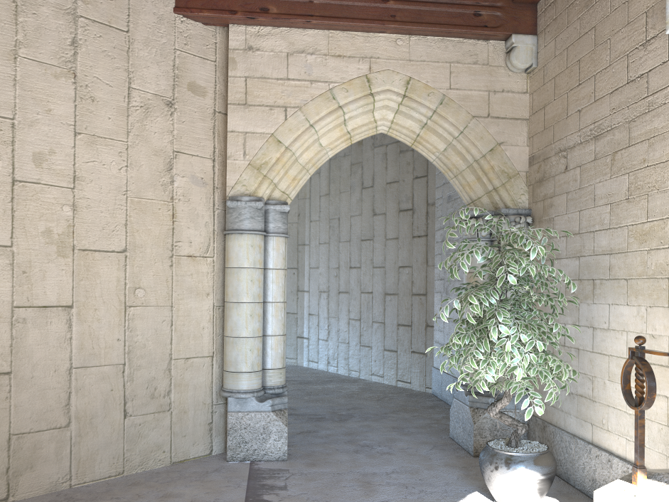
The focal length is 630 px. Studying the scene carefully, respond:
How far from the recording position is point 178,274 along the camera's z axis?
4134 millimetres

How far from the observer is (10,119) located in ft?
11.2

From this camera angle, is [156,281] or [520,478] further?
[156,281]

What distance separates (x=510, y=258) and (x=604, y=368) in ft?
3.04

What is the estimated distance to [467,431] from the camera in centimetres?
444

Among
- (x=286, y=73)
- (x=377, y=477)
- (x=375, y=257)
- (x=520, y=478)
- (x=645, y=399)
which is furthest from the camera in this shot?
(x=375, y=257)

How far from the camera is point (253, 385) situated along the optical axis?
13.7 feet

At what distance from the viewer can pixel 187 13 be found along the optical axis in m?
4.19

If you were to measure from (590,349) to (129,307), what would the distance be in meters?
2.75

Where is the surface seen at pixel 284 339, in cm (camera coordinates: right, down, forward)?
(-35, 63, 443)

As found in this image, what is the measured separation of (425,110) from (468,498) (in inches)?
101

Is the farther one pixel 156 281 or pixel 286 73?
pixel 286 73

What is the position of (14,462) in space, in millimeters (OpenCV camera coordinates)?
(-1708, 1129, 3340)

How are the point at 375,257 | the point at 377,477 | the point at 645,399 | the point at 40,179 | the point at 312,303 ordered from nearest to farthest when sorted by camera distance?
the point at 645,399 → the point at 40,179 → the point at 377,477 → the point at 375,257 → the point at 312,303

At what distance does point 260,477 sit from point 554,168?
270 centimetres

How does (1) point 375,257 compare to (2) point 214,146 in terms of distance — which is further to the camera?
(1) point 375,257

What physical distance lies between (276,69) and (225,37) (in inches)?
18.3

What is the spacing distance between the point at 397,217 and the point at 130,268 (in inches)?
166

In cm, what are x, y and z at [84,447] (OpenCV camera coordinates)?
(-145, 114, 363)

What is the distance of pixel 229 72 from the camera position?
170 inches

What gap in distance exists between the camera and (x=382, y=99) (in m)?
4.44

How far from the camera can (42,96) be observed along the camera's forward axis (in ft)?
11.6

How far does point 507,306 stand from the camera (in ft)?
10.1
